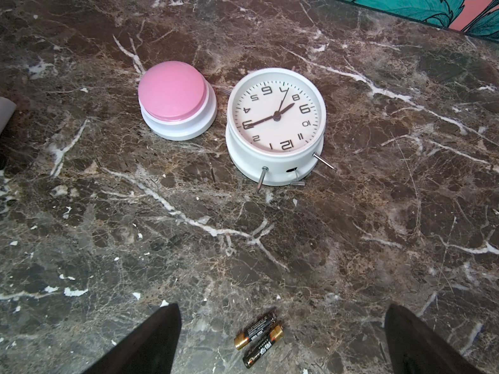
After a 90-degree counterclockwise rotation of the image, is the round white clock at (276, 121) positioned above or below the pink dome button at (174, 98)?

above

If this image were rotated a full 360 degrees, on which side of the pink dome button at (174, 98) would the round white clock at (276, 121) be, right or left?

right

